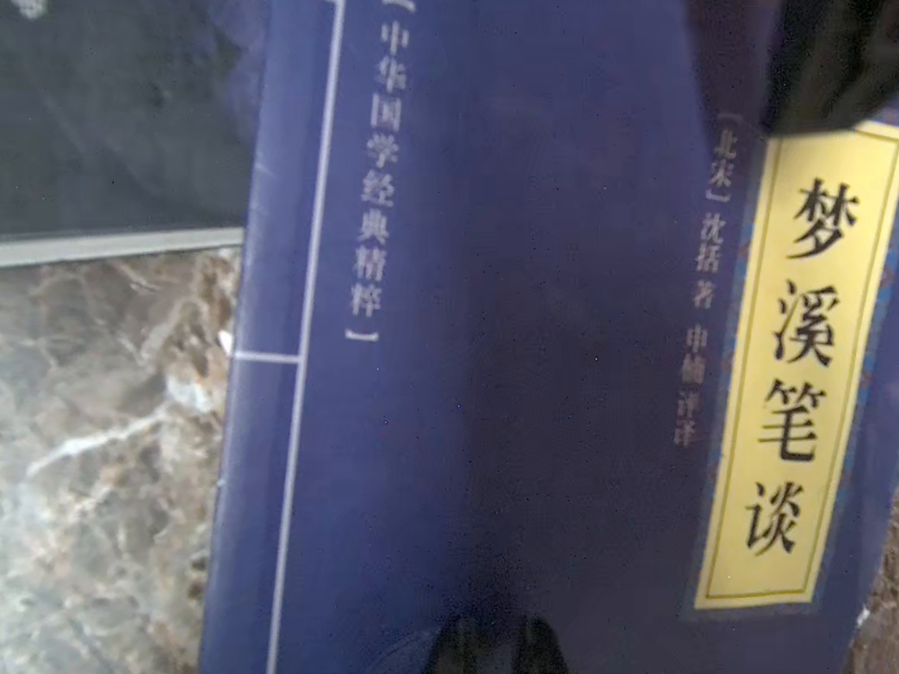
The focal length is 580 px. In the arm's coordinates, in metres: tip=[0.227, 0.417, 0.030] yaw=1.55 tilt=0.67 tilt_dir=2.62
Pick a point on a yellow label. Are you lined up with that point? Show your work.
Yellow label: at (833, 182)
Going straight down, the gripper lands at: (450, 618)
Offset right in the image ≈ 0.063 m
Offset up in the image ≈ 0.076 m
Image right, in the arm's axes = (cos(yaw), sin(yaw)) = (cos(1.55), sin(1.55)) = (0.021, 1.000)
Image up, in the arm's axes = (-sin(yaw), cos(yaw)) = (-1.000, 0.021)
Move = offset right × image right + offset up × image up = 0.063 × (0.021, 1.000) + 0.076 × (-1.000, 0.021) = (-0.075, 0.065) m
Target = tip + move = (0.227, 0.417) + (-0.075, 0.065) = (0.152, 0.482) m
Length of the move = √((-0.075)² + 0.065²) = 0.099 m
Lined up (within 0.02 m)? 0.099 ≥ 0.02, so no
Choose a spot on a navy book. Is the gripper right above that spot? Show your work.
Navy book: at (585, 311)
Going straight down, the gripper lands at: (450, 618)
Offset right in the image ≈ 0.015 m
Offset up in the image ≈ 0.052 m
Image right, in the arm's axes = (cos(yaw), sin(yaw)) = (cos(1.55), sin(1.55)) = (0.021, 1.000)
Image up, in the arm's axes = (-sin(yaw), cos(yaw)) = (-1.000, 0.021)
Move = offset right × image right + offset up × image up = 0.015 × (0.021, 1.000) + 0.052 × (-1.000, 0.021) = (-0.052, 0.016) m
Target = tip + move = (0.227, 0.417) + (-0.052, 0.016) = (0.175, 0.433) m
Length of the move = √((-0.052)² + 0.016²) = 0.054 m
Lined up (within 0.02 m)? 0.054 ≥ 0.02, so no
